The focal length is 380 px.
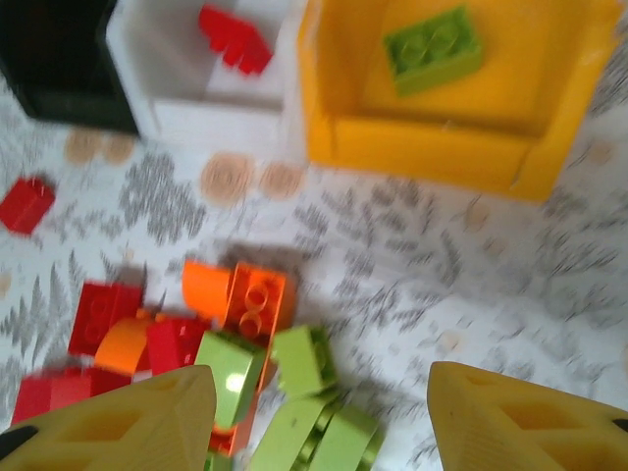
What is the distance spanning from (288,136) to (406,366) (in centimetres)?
13.7

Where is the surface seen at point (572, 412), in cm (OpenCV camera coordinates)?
(4.4, 3.1, 6.5)

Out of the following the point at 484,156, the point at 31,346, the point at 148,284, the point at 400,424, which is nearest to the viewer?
the point at 484,156

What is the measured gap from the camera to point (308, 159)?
8.23 inches

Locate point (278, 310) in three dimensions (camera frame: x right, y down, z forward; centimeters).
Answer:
(-2.0, 4.0, 20.2)

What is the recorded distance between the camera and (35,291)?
295 mm

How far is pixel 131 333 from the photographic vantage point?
229mm

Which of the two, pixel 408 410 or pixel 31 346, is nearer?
pixel 408 410

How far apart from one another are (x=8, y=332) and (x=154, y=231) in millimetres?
149

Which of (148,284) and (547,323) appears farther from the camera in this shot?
(148,284)

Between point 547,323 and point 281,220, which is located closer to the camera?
point 547,323

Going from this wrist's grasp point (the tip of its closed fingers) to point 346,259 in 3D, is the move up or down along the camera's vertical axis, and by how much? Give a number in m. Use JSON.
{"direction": "up", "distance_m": 0.021}

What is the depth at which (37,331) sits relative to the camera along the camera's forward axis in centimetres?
28.6

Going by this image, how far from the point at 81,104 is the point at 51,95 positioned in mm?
30

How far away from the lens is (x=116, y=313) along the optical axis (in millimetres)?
242

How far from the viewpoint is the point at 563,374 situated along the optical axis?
179 mm

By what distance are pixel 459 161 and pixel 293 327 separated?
5.05 inches

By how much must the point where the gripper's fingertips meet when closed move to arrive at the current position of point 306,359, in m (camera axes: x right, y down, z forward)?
(-0.006, 0.025, 0.093)

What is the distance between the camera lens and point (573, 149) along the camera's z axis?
0.653ft

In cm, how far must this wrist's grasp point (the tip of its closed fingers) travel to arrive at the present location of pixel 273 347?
10.6

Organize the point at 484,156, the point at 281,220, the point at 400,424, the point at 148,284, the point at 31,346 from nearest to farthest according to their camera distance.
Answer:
the point at 484,156 → the point at 400,424 → the point at 281,220 → the point at 148,284 → the point at 31,346

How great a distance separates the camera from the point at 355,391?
0.677 feet

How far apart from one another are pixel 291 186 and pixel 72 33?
8.95 inches

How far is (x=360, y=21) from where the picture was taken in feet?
0.695

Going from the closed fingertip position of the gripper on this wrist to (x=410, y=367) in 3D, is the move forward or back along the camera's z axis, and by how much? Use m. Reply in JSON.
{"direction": "forward", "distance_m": 0.107}

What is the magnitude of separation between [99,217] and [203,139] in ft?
0.399

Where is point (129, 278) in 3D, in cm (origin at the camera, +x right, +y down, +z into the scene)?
(-13.3, 3.1, 27.0)
